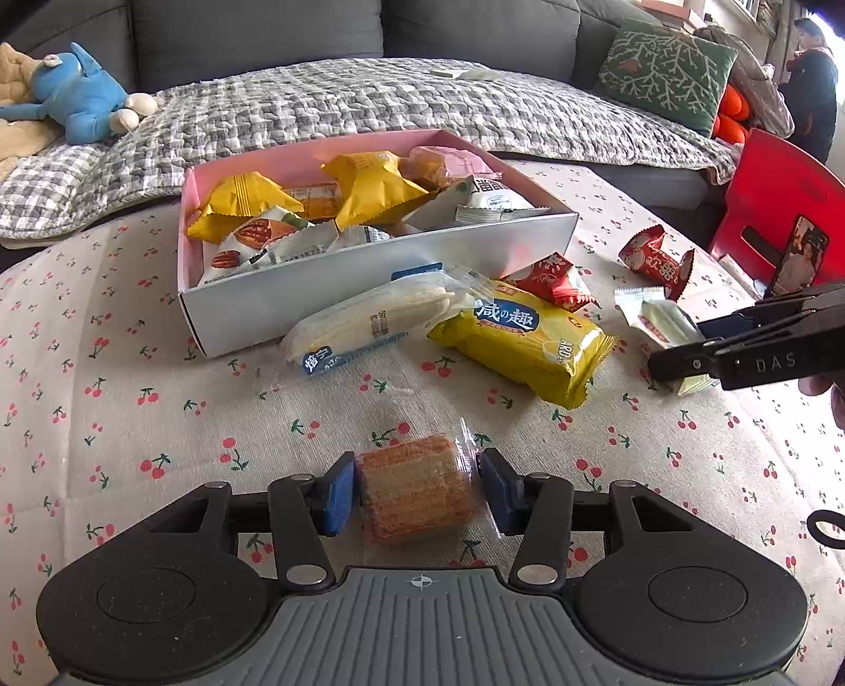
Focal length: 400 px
Prompt: What is the real-world size of the yellow biscuit pack located at <517, 334> at its longest, in millimetres? Tell me briefly.
Response: Physically, the yellow biscuit pack located at <517, 334> is about 70 mm in length.

